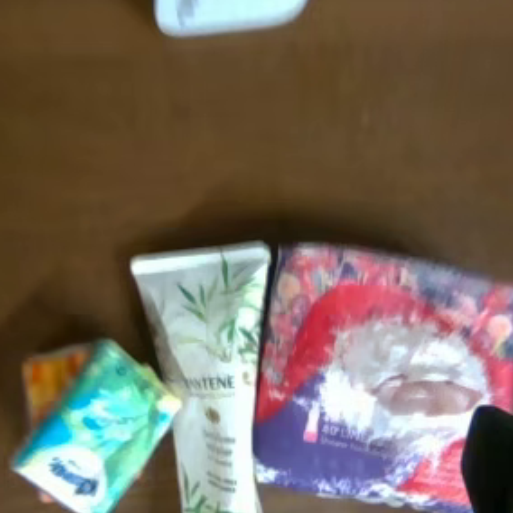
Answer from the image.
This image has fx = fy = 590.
If you stood behind the lens, would the Pantene tube be on your right compared to the green packet at [82, 457]?
Answer: yes
Would the green packet at [82, 457] survive a crop that discards the right half of the image?
Answer: yes
